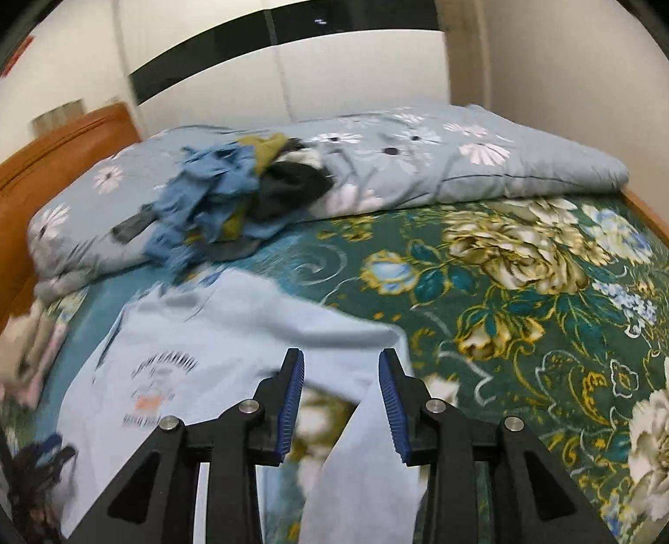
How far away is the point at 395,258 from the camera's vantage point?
0.36 meters

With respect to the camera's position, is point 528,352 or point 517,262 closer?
point 528,352

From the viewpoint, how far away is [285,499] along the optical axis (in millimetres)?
159

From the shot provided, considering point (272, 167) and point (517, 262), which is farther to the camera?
point (272, 167)

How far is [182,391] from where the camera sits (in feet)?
0.82

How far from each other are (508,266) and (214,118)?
1.81 m

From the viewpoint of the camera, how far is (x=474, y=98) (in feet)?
7.59

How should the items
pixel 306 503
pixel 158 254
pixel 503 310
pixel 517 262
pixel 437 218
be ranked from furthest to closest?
1. pixel 158 254
2. pixel 437 218
3. pixel 517 262
4. pixel 503 310
5. pixel 306 503

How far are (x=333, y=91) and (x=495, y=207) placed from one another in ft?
4.62

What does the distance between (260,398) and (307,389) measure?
0.549 ft

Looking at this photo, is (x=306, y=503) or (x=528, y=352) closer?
(x=306, y=503)

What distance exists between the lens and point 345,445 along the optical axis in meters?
0.18

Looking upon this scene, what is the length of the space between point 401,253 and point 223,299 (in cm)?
24.9

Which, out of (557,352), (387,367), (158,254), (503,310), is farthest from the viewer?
(158,254)

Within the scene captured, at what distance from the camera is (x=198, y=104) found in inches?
52.52

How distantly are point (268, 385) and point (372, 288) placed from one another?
0.809 feet

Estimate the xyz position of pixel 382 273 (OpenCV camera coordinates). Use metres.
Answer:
(0.062, 0.002, 0.341)

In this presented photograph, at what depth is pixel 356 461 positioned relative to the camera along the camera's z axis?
16.9cm

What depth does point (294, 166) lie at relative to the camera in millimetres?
409

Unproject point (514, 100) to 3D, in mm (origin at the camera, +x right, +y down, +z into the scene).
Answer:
(1771, -1755, 1808)

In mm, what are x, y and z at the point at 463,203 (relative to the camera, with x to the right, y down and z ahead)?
(231, -126, 434)

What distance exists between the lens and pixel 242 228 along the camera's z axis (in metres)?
0.43

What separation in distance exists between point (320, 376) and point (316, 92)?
5.427 ft
